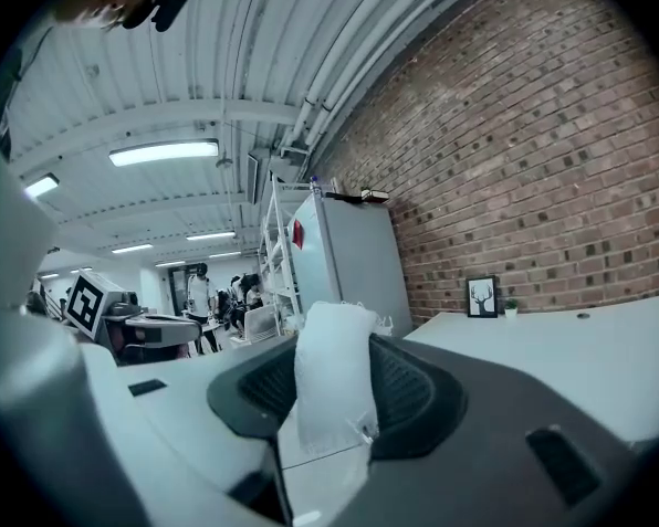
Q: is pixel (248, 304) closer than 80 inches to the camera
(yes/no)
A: No.
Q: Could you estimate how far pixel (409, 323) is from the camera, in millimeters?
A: 1020 millimeters.
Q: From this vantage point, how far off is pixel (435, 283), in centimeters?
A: 91.4 centimeters.
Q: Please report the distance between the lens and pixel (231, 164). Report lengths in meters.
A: 1.600 meters.
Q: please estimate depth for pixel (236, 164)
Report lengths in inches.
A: 82.4 inches.
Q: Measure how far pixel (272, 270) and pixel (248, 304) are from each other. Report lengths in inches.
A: 114.2 inches.
